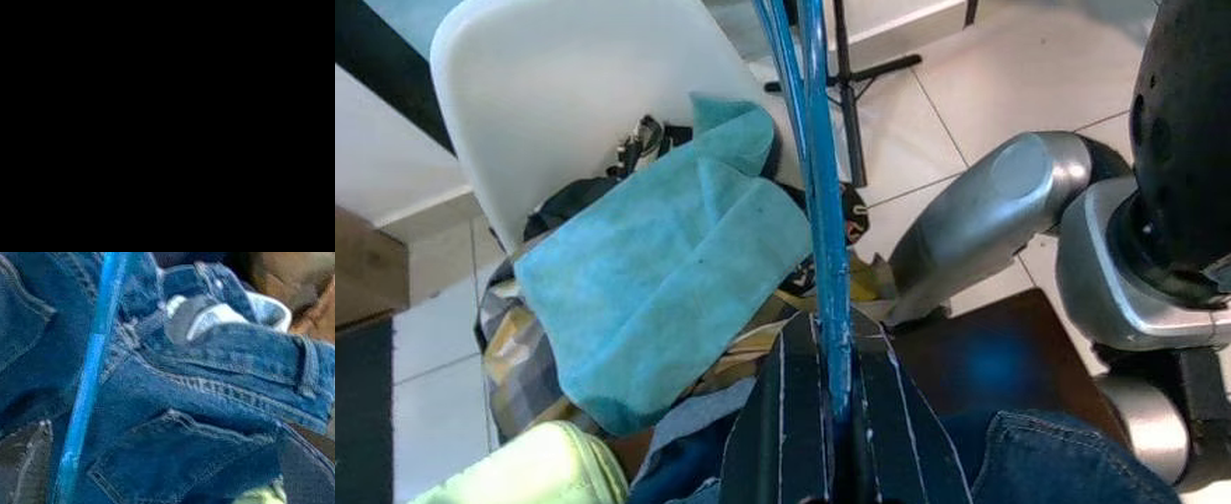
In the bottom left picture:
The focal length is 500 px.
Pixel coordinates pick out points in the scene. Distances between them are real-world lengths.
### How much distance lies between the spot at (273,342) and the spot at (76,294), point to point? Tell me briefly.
That's roughly 15.1 cm.

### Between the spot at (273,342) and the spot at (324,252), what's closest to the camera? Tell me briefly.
That would be the spot at (273,342).

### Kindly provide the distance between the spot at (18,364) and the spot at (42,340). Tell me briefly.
Roughly 2.3 cm in a straight line.

